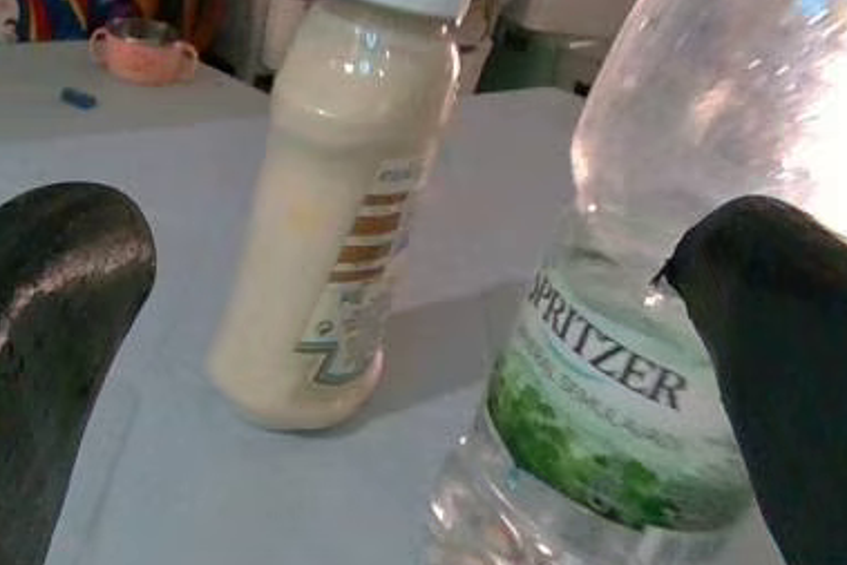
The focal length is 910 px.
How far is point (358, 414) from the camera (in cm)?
26.1
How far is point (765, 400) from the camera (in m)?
0.085
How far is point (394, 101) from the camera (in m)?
0.207
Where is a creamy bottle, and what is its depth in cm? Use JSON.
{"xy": [351, 197], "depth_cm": 21.8}
